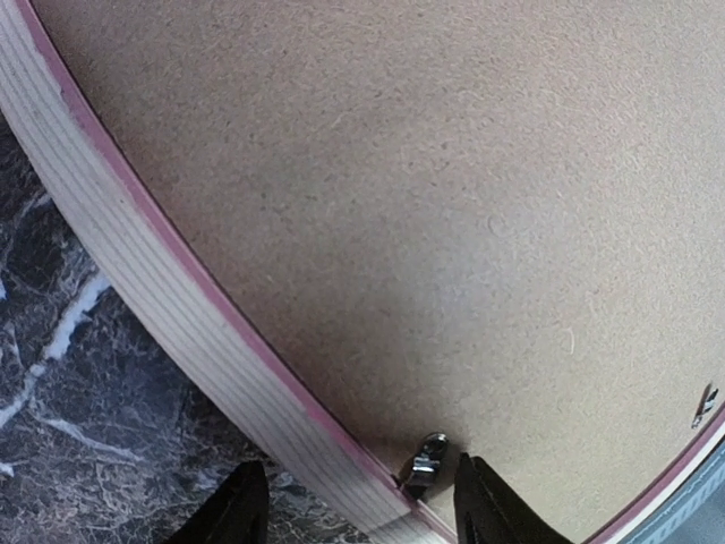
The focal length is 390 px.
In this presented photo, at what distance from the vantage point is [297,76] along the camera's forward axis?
0.243 ft

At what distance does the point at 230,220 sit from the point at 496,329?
7.0 centimetres

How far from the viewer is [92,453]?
9.2 centimetres

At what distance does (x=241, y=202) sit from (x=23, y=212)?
0.199ft

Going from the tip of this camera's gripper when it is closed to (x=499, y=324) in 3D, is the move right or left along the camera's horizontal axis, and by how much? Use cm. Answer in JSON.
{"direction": "right", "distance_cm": 3.5}

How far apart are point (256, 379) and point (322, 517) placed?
0.210 feet

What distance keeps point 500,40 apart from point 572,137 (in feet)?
0.10

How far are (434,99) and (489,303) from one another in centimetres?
5.0

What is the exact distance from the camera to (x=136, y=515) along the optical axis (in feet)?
0.33

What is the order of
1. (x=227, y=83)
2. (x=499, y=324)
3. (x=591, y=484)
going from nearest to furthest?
1. (x=227, y=83)
2. (x=499, y=324)
3. (x=591, y=484)

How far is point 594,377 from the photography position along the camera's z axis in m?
0.10

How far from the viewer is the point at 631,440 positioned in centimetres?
11.7

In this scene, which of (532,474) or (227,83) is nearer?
(227,83)

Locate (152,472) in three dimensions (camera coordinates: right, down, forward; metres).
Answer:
(-0.061, 0.060, 0.097)

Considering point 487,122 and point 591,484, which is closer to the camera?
point 487,122

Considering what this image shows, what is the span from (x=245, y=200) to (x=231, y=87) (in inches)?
0.96

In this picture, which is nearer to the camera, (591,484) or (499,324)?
(499,324)

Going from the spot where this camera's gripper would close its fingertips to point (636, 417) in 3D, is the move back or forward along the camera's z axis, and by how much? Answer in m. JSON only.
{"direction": "forward", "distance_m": 0.021}

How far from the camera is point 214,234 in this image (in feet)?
0.26

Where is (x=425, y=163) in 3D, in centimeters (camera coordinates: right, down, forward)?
(1.6, -2.4, 8.2)

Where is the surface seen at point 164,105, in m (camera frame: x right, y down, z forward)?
(-0.040, -0.036, 0.072)

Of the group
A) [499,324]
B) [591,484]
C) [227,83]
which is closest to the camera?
[227,83]

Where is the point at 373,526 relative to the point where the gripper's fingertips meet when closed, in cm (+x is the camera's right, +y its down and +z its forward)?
(0.4, 2.1, 0.6)

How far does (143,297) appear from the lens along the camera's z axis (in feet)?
0.24

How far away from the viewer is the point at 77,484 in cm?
9.4

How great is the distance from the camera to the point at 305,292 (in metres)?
0.09

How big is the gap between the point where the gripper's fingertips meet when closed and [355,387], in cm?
2.6
